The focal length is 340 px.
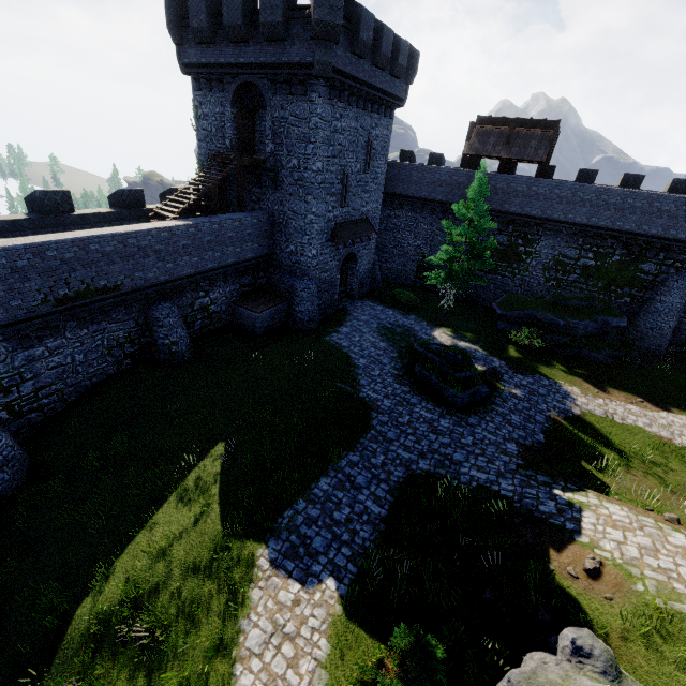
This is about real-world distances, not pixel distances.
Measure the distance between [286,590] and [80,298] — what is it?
13.3 m

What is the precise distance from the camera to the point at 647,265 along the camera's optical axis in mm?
24484

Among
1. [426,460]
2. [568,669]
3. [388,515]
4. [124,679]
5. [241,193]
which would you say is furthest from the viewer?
[241,193]

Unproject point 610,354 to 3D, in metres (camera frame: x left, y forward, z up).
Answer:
(-17.97, 23.05, -0.76)

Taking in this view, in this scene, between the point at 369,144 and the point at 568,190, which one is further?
the point at 568,190

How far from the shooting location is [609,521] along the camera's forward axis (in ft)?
31.7

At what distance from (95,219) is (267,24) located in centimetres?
1275

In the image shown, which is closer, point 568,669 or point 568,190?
point 568,669

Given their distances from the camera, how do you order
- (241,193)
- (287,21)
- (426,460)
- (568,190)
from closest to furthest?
(426,460), (287,21), (241,193), (568,190)

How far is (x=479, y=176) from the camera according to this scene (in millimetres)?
20672

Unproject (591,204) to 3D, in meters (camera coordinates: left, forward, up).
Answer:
(-17.66, 24.41, 9.88)

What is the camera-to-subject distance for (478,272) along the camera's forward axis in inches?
1201

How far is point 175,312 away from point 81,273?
4567 millimetres

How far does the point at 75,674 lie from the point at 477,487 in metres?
12.2

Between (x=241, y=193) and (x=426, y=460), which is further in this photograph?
(x=241, y=193)

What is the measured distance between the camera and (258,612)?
8.85 metres

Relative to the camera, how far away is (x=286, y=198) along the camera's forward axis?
21109mm

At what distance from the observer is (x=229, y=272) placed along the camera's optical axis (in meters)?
20.6

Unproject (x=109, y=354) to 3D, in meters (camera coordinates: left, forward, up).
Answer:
(11.04, 16.25, -0.53)

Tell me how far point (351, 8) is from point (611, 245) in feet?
75.3

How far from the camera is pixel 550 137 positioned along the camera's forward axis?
83.4 ft

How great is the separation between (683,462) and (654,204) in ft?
56.8

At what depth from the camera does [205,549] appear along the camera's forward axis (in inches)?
402
